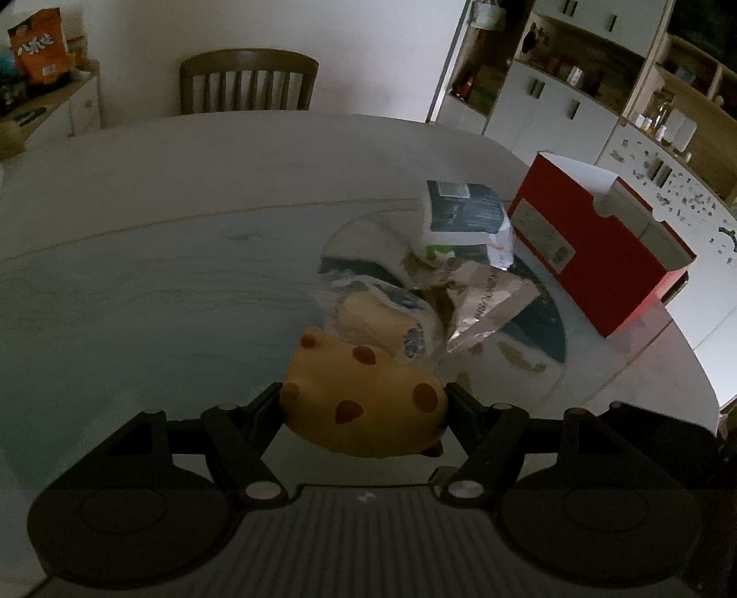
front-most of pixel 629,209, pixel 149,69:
pixel 629,209
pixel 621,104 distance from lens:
146.3 cm
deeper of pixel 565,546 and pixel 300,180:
pixel 300,180
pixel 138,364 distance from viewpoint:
18.3 cm
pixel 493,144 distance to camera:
66.8 cm
